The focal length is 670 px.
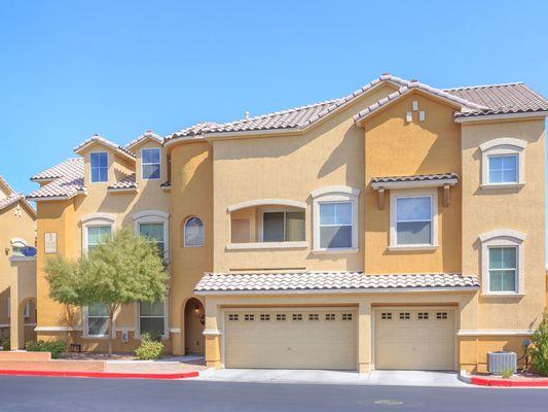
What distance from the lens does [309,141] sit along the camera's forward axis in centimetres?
2459

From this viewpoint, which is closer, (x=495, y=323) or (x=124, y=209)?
(x=495, y=323)

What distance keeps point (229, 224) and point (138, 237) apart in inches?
154

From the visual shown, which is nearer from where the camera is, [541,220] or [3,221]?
[541,220]

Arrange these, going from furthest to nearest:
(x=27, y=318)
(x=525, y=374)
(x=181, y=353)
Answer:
(x=27, y=318) → (x=181, y=353) → (x=525, y=374)

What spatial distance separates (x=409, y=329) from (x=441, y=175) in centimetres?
530

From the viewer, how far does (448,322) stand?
890 inches

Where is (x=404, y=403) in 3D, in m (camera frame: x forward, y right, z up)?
(16.21, 3.15, -4.74)

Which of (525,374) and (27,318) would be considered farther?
(27,318)

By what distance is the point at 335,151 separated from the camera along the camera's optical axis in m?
24.4

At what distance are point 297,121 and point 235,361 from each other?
912 centimetres

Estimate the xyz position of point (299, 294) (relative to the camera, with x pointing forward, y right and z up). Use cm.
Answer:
(2290, 88, -300)

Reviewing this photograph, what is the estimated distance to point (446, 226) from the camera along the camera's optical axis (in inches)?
903

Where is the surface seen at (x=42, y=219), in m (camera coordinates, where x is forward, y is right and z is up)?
(28.96, -10.00, -0.60)

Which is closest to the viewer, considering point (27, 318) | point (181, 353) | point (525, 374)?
point (525, 374)

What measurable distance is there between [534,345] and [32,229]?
27.1 meters

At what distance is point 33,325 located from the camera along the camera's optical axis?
33.9 meters

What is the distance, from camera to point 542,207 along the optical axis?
2209 centimetres

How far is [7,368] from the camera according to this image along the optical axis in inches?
933

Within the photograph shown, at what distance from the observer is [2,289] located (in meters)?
35.4

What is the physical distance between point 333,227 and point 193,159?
21.4ft

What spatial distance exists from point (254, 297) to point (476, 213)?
8053mm

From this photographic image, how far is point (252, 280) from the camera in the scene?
2395cm
